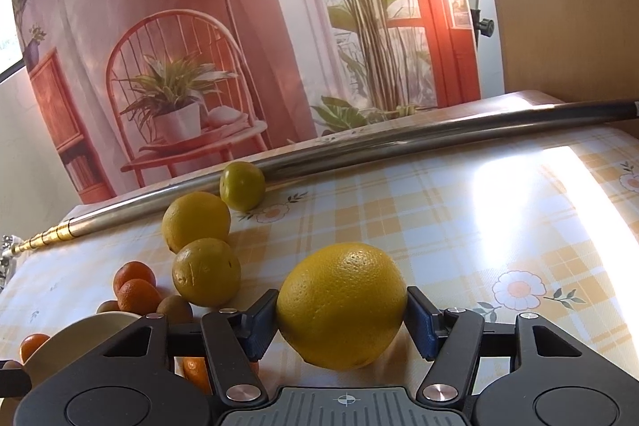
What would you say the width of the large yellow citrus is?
About 2.0 inches across.
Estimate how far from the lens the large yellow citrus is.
Roughly 4.4 inches from the viewpoint.
